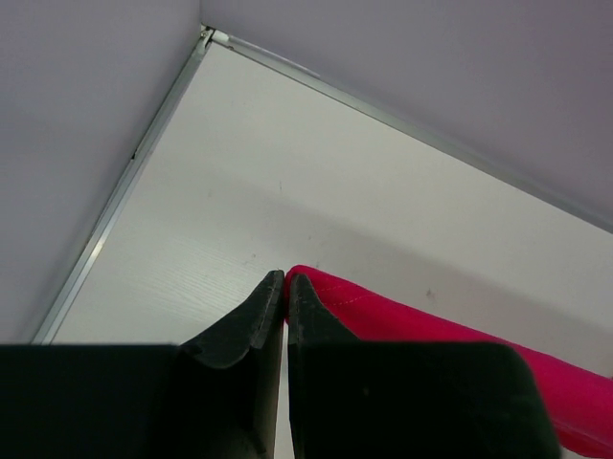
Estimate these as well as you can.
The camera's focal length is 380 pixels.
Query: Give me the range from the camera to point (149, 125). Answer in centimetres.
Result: Along the camera's viewing axis, point (149, 125) is 57.1 cm out.
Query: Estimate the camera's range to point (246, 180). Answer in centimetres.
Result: In camera coordinates, point (246, 180) has a depth of 57.8 cm.
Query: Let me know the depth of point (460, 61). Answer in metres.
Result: The z-distance from the camera to point (460, 61) is 0.529 m.
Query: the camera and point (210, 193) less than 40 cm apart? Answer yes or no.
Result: No.
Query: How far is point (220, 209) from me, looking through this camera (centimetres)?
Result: Point (220, 209) sits 55.6 cm from the camera.
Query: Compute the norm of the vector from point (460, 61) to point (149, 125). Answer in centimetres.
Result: The vector from point (460, 61) to point (149, 125) has a length of 46.8 cm.
